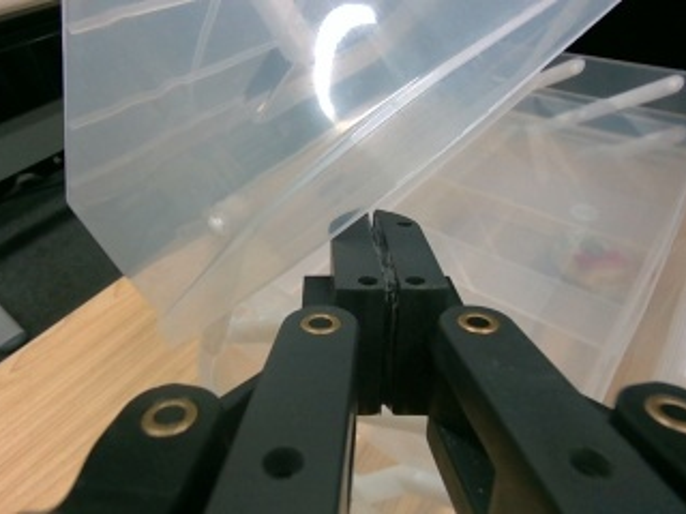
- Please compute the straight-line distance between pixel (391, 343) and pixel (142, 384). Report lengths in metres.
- I get 0.296 metres.
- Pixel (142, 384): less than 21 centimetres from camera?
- No
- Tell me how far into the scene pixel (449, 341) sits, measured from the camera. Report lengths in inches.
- Close to 2.9 inches.
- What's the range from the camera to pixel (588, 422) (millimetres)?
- 56 millimetres from the camera.
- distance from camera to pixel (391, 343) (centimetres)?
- Approximately 9.0 centimetres.
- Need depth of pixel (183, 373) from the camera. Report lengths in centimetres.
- 33.7 centimetres or so.
